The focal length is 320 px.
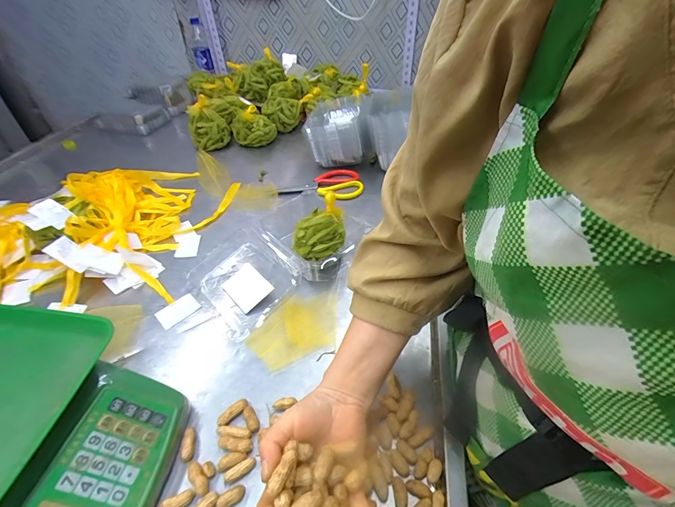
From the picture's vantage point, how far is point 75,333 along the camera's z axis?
356 mm

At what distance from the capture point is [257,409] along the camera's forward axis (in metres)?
0.406

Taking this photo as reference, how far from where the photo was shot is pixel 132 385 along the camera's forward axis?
364 mm

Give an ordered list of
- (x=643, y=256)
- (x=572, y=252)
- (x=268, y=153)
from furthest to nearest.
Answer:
(x=268, y=153) > (x=572, y=252) > (x=643, y=256)

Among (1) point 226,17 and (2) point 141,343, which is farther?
(1) point 226,17

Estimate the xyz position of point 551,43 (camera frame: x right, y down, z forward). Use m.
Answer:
(0.102, -0.100, 0.153)

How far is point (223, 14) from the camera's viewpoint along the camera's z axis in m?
1.043

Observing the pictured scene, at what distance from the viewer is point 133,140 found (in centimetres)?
90.4

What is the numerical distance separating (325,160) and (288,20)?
61.7 cm

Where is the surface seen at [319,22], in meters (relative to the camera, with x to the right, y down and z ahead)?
(-0.061, -0.769, 1.072)

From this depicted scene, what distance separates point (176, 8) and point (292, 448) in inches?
52.02

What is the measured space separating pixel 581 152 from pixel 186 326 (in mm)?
515

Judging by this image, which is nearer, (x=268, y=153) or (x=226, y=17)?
(x=268, y=153)

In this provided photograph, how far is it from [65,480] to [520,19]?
47.6cm

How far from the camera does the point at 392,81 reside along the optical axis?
116.3cm

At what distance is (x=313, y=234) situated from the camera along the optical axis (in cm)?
53.6

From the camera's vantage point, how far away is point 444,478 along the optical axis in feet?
1.129

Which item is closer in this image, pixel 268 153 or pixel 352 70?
pixel 268 153

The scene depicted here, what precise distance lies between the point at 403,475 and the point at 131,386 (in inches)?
12.53

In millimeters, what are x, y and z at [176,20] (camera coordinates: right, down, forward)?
(-529, -765, 1057)

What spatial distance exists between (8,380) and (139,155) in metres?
0.769

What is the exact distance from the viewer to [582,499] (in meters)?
0.236

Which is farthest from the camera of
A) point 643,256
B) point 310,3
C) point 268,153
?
point 310,3
